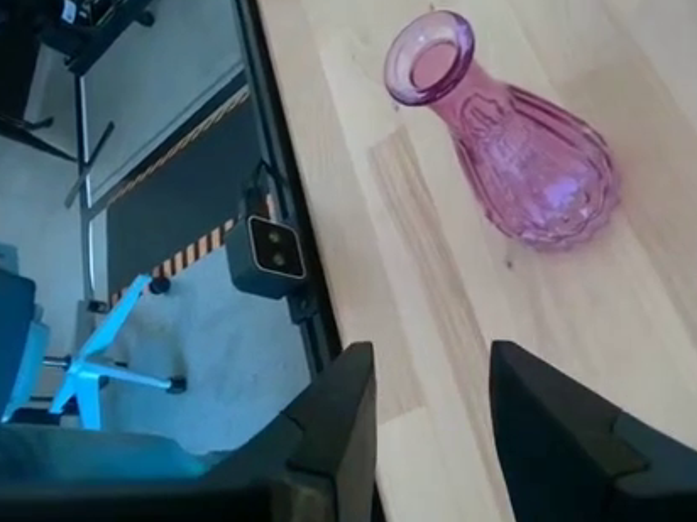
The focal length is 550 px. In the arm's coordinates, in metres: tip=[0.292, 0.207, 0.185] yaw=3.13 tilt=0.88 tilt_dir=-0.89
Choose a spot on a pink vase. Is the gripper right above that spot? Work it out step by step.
Pink vase: at (501, 132)
Spot straight below the gripper: (655, 399)
Gap right in the image ≈ -0.023 m
Gap up in the image ≈ 0.102 m
Image right, in the arm's axes = (cos(yaw), sin(yaw)) = (cos(3.13), sin(3.13)) = (-1.000, 0.012)
Image up, in the arm's axes = (-sin(yaw), cos(yaw)) = (-0.012, -1.000)
Move = gap right × image right + gap up × image up = -0.023 × (-1.000, 0.012) + 0.102 × (-0.012, -1.000) = (0.022, -0.102) m
New position = tip + move = (0.292, 0.207) + (0.022, -0.102) = (0.314, 0.105) m
Distance to move = √(0.022² + (-0.102)²) = 0.104 m
Lined up (within 0.02 m)? 0.104 ≥ 0.02, so no
